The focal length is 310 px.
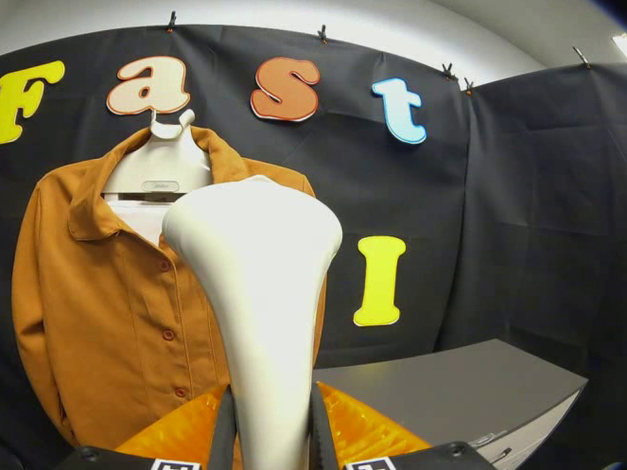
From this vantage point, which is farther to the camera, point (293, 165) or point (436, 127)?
point (436, 127)

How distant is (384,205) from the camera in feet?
3.061

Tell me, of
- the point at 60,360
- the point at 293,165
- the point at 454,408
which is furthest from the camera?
the point at 293,165

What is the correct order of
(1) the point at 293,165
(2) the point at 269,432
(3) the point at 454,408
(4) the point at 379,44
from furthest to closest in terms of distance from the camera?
(4) the point at 379,44 > (1) the point at 293,165 > (3) the point at 454,408 > (2) the point at 269,432

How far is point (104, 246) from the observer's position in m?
0.305

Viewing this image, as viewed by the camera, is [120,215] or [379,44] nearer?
[120,215]

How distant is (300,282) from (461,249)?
3.457 feet

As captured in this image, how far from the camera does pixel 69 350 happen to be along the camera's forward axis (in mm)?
272

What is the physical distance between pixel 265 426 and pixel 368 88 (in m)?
1.050

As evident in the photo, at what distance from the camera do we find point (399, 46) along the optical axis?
980 millimetres

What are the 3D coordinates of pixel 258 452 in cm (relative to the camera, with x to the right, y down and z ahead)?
(-2.0, 10.5, 9.8)

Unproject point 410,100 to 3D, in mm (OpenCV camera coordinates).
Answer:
(351, -537, 952)

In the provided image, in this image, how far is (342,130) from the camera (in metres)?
0.882

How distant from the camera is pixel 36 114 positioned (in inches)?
21.12

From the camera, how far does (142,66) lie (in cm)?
64.8

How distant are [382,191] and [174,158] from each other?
27.10 inches

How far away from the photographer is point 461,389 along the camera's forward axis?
430 mm

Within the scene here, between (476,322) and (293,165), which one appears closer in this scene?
(293,165)

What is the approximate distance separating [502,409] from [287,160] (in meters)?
0.832

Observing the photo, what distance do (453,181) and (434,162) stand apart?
0.108 m

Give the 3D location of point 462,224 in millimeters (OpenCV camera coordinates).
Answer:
(543, -51, 1032)

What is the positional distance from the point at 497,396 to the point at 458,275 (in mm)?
684

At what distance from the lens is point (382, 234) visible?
935 millimetres
